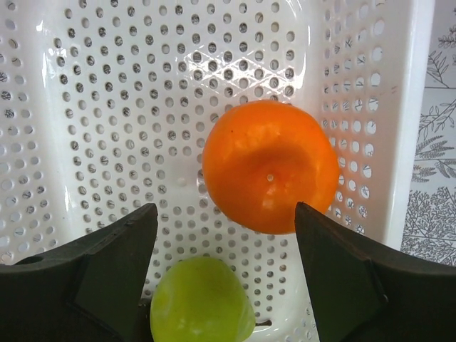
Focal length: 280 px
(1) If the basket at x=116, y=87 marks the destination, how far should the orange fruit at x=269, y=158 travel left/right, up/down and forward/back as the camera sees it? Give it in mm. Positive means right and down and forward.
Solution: [-102, -53, 43]
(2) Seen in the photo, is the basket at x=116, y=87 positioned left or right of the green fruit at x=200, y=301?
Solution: left
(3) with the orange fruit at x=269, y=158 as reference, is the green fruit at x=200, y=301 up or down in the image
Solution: down
